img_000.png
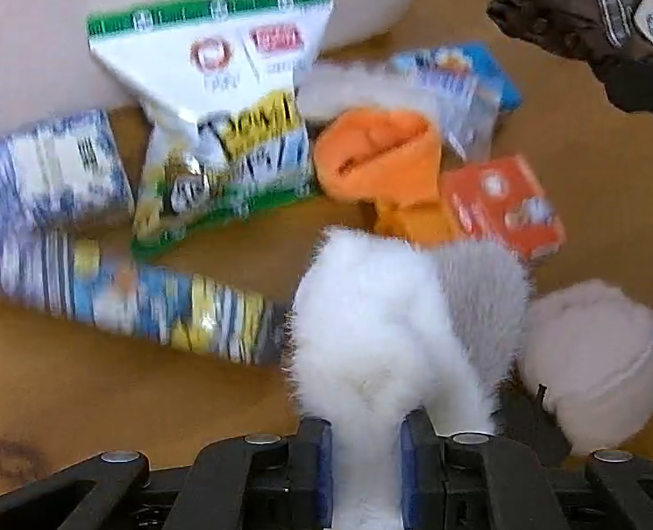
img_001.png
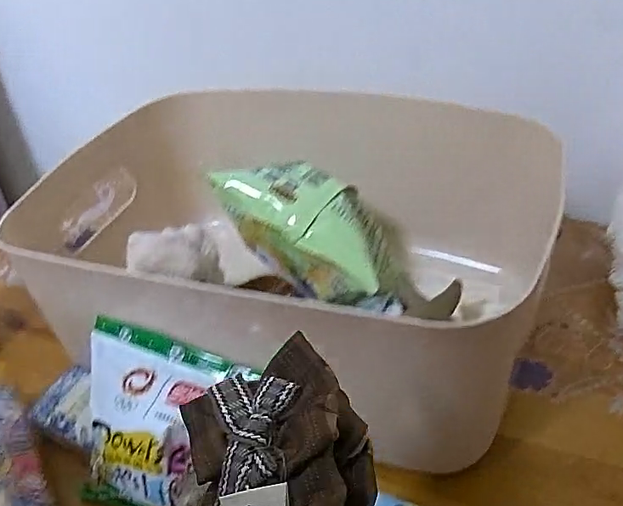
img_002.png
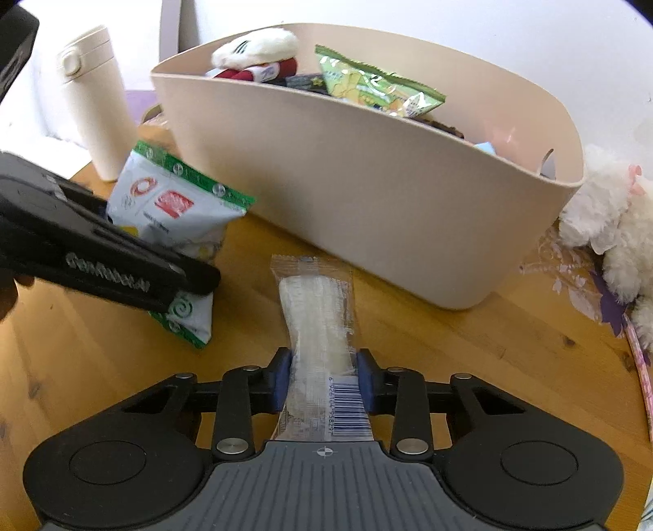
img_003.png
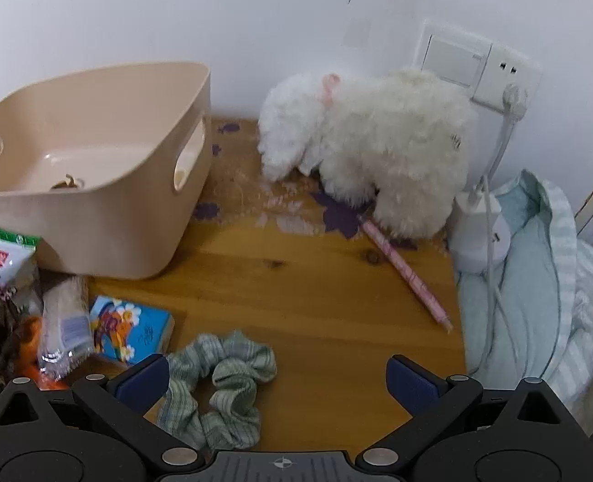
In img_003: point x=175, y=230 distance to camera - 0.20 m
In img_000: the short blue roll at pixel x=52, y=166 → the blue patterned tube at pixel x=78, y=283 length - 0.06 m
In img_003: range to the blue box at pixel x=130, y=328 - 0.16 m
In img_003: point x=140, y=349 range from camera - 0.16 m
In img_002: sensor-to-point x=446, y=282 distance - 0.12 m
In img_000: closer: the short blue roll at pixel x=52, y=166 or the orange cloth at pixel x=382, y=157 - The short blue roll
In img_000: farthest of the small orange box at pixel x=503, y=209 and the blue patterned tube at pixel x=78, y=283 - The small orange box
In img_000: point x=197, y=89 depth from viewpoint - 0.19 m
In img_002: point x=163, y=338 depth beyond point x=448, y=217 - 0.04 m
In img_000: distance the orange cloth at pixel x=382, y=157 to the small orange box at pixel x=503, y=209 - 0.06 m
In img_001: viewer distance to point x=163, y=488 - 0.21 m
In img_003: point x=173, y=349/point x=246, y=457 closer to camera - Point x=246, y=457
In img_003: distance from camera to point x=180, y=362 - 0.15 m
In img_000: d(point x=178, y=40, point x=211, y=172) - 0.05 m
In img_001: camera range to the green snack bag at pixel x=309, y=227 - 0.31 m
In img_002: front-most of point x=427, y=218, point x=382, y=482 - Point x=382, y=482
